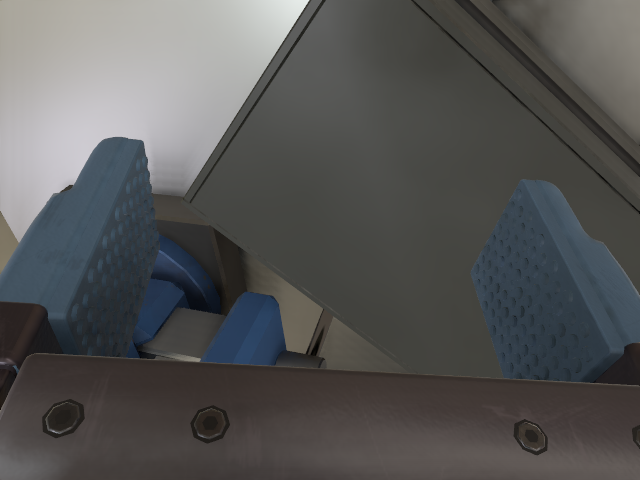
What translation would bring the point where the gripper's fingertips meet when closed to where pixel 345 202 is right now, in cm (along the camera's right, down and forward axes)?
(1.3, -1.6, 15.4)

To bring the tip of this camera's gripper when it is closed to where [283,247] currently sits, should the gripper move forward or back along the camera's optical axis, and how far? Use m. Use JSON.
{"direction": "forward", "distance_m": 0.192}

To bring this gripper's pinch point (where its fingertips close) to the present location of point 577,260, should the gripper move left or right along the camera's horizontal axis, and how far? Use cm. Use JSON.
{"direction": "right", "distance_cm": 5.3}

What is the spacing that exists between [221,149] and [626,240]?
0.232m

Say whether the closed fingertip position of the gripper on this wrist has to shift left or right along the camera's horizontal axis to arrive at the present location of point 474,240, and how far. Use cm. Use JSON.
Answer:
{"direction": "right", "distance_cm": 8.8}

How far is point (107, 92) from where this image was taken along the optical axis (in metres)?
0.423

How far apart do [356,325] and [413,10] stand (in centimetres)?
21.6

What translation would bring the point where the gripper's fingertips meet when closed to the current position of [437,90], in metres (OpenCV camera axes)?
(0.055, -0.066, 0.099)

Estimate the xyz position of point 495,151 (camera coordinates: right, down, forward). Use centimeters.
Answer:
(8.9, -4.5, 24.0)

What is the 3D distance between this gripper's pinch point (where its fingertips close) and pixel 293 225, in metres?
0.178

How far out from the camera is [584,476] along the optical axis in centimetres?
6.2

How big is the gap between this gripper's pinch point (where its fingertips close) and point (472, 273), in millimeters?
51

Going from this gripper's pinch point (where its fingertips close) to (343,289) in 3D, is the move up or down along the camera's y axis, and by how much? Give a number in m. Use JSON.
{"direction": "down", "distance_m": 0.042}

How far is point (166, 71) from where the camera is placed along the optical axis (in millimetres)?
393

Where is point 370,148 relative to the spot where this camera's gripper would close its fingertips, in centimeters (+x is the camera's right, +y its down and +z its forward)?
(2.5, -4.3, 12.8)

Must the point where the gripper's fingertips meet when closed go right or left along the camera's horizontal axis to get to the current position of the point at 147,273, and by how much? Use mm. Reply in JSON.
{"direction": "left", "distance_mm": 48}

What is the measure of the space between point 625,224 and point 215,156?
0.232 meters

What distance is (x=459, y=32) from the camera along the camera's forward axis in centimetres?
21.2

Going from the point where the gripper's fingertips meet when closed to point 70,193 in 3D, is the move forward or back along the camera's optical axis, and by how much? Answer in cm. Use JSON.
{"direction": "back", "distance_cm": 3.6}

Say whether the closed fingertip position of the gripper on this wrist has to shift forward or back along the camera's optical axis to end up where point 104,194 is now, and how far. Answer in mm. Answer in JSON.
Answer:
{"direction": "back", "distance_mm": 34}
